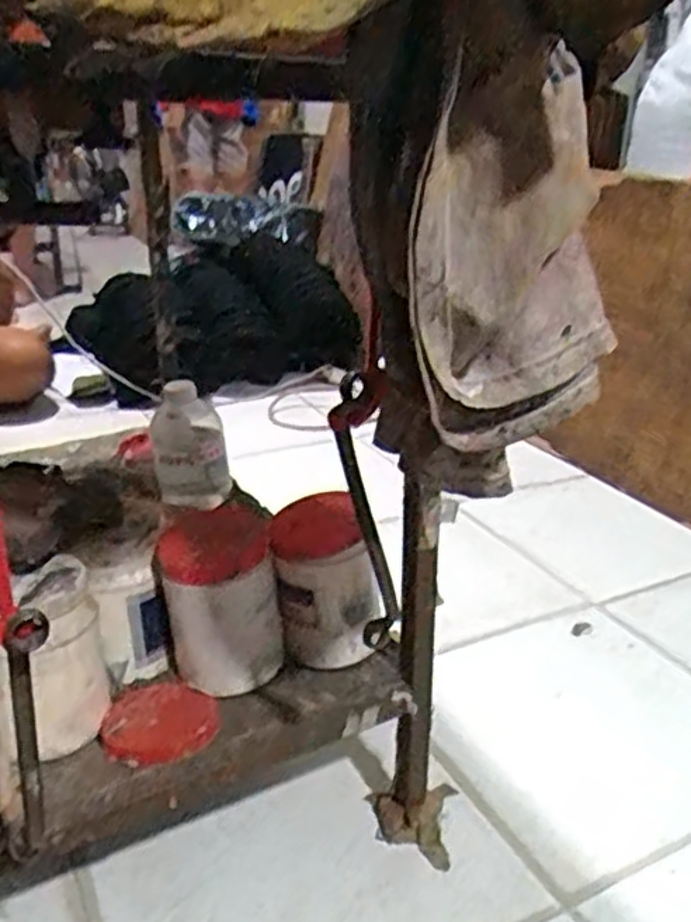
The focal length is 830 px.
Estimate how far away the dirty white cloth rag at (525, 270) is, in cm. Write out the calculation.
Edge pixels: (459, 44), (501, 446)
Real span ~ 19.9 cm
Span in pixels = sqrt((501 - 459)**2 + (446 - 44)**2) = 404 px
Depth = focal length * real span / span in pixels = 830 * 19.9 / 404 = 40.9 cm
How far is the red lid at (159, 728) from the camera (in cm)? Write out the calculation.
Edge pixels: (101, 725), (219, 725)
Real span ~ 10.6 cm
Span in pixels = 219 - 101 = 118 px
Depth = focal length * real span / span in pixels = 830 * 10.6 / 118 = 74.6 cm
